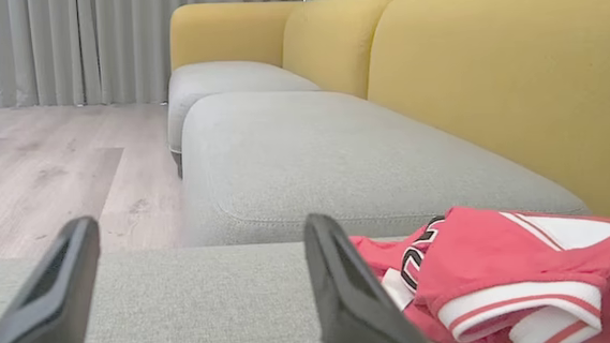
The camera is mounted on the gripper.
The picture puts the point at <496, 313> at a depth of 0.27 m.
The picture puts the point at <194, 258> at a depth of 0.46 m.
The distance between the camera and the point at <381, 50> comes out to 1.69 m.
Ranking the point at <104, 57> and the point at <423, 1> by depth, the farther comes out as the point at <104, 57>.
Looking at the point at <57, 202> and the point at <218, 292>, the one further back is the point at <57, 202>.
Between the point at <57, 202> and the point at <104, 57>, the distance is 2.15 m.
